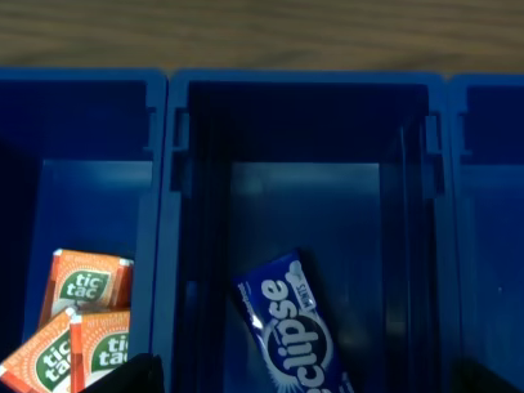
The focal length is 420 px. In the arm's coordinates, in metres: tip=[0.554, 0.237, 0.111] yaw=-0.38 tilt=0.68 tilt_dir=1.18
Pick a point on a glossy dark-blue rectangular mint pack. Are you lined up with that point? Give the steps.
Glossy dark-blue rectangular mint pack: at (274, 293)
Going straight down, the gripper lands at: (310, 334)
Gap right in the image ≈ -0.016 m
Gap up in the image ≈ 0.017 m
Image right, in the arm's axes = (cos(yaw), sin(yaw)) = (cos(-0.38), sin(-0.38)) = (0.929, -0.371)
Image up, in the arm's axes = (-sin(yaw), cos(yaw)) = (0.371, 0.929)
Move = gap right × image right + gap up × image up = -0.016 × (0.929, -0.371) + 0.017 × (0.371, 0.929) = (-0.009, 0.022) m
New position = tip + move = (0.554, 0.237) + (-0.009, 0.022) = (0.545, 0.259) m
Length of the move = √((-0.009)² + 0.022²) = 0.024 m
Lined up (within 0.02 m)? 0.024 ≥ 0.02, so no
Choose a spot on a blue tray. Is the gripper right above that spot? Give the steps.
Blue tray: at (34, 151)
Going straight down, the gripper lands at: (310, 334)
Gap right in the image ≈ -0.139 m
Gap up in the image ≈ 0.083 m
Image right, in the arm's axes = (cos(yaw), sin(yaw)) = (cos(-0.38), sin(-0.38)) = (0.929, -0.371)
Image up, in the arm's axes = (-sin(yaw), cos(yaw)) = (0.371, 0.929)
Move = gap right × image right + gap up × image up = -0.139 × (0.929, -0.371) + 0.083 × (0.371, 0.929) = (-0.098, 0.129) m
New position = tip + move = (0.554, 0.237) + (-0.098, 0.129) = (0.456, 0.366) m
Length of the move = √((-0.098)² + 0.129²) = 0.162 m
Lined up (within 0.02 m)? 0.162 ≥ 0.02, so no
